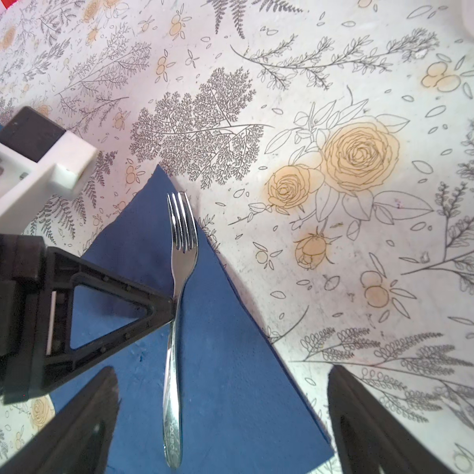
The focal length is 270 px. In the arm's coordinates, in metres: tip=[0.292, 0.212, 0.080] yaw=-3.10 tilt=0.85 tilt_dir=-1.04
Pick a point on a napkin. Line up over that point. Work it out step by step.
Napkin: pixel (252, 428)
Spot straight below the gripper: (276, 353)
Offset right in the picture: about -0.016 m
Offset up in the picture: about -0.038 m
Picture right, in the arm's axes = (cos(yaw), sin(yaw)) = (cos(-3.10), sin(-3.10)) = (-0.999, -0.042)
Picture up, in the arm's axes = (-sin(yaw), cos(yaw)) = (0.042, -0.999)
Move = offset right * picture right + offset up * picture up = -0.016 * (-0.999, -0.042) + (-0.038) * (0.042, -0.999) = (0.014, 0.039) m
Target = tip + move = (0.292, 0.212) + (0.014, 0.039) = (0.306, 0.251) m
Length of the move = sqrt(0.014^2 + 0.039^2) = 0.041 m
Lined up before the move (within 0.02 m)? 0.041 >= 0.02, so no
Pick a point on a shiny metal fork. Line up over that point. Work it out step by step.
Shiny metal fork: pixel (181, 213)
Spot straight below the gripper: (276, 353)
Offset right in the picture: about -0.063 m
Offset up in the picture: about 0.087 m
Picture right, in the arm's axes = (cos(yaw), sin(yaw)) = (cos(-3.10), sin(-3.10)) = (-0.999, -0.042)
Picture up, in the arm's axes = (-sin(yaw), cos(yaw)) = (0.042, -0.999)
Move = offset right * picture right + offset up * picture up = -0.063 * (-0.999, -0.042) + 0.087 * (0.042, -0.999) = (0.067, -0.084) m
Target = tip + move = (0.292, 0.212) + (0.067, -0.084) = (0.359, 0.128) m
Length of the move = sqrt(0.067^2 + (-0.084)^2) = 0.107 m
Lined up before the move (within 0.02 m)? 0.107 >= 0.02, so no
